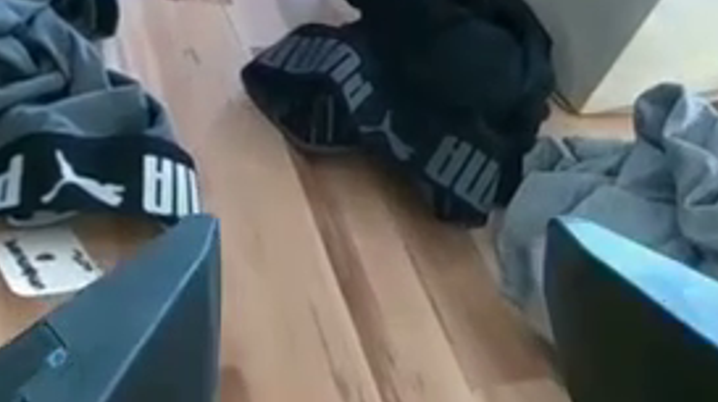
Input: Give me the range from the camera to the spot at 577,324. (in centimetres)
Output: It's 9.9 centimetres away.
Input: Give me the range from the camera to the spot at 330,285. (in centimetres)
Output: It's 39.9 centimetres away.
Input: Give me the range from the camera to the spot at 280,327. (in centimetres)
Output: It's 37.3 centimetres away.
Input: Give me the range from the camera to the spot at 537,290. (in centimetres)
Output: It's 41.6 centimetres away.
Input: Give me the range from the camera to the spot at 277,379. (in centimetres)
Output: It's 35.4 centimetres away.
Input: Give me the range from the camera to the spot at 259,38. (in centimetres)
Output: It's 51.0 centimetres away.
